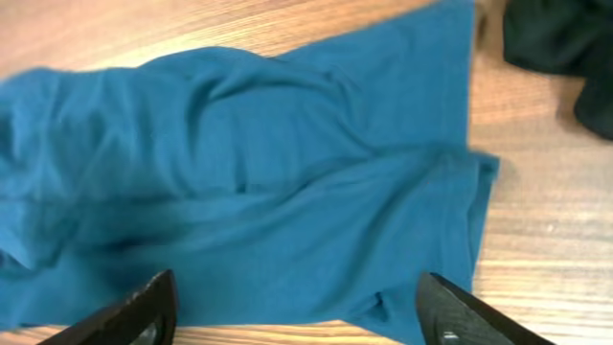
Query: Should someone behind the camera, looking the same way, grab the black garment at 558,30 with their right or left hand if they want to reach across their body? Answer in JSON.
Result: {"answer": "left"}
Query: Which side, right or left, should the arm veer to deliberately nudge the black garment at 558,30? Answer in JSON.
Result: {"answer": "right"}
